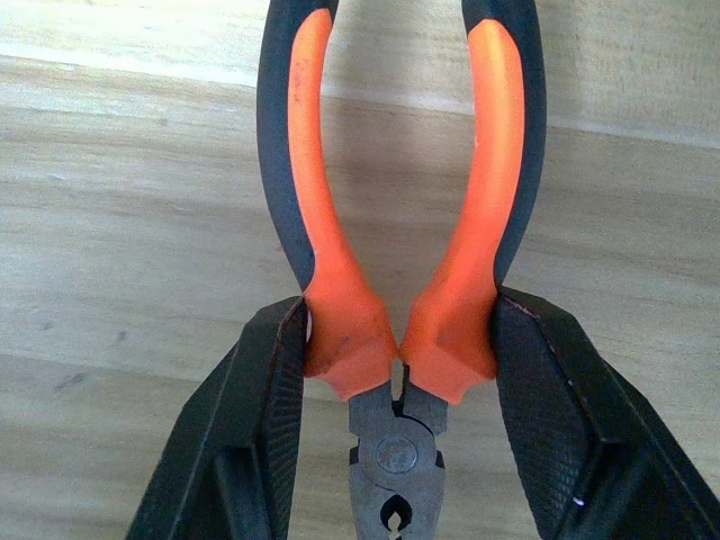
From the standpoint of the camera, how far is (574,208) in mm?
118

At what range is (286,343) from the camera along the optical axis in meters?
0.077

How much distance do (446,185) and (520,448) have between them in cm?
6.6

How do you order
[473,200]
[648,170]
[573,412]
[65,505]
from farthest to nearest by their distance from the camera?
1. [65,505]
2. [648,170]
3. [473,200]
4. [573,412]

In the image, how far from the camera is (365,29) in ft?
0.368

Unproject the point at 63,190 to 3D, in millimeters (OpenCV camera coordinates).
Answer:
(-82, -22, 123)

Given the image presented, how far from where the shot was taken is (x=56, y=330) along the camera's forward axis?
131mm

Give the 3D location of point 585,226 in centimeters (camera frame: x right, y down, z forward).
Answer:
(6.3, -1.2, 11.9)

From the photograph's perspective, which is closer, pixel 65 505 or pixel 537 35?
pixel 537 35

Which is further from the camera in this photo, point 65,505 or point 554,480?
point 65,505

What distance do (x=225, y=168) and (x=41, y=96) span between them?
54 mm

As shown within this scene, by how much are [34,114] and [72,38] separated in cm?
2.3

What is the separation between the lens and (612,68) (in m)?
0.113

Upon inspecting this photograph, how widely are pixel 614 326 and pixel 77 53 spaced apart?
166 millimetres

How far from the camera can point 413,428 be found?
0.095m

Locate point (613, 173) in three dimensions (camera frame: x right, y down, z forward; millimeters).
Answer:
(69, -26, 117)

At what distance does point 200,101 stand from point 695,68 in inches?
5.10

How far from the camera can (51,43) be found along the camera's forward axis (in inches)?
4.59

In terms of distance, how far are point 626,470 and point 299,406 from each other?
0.054 meters

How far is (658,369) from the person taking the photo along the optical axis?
126 millimetres

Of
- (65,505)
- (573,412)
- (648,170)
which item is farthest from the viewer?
(65,505)

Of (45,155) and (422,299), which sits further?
(45,155)

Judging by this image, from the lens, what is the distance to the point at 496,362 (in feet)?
0.304
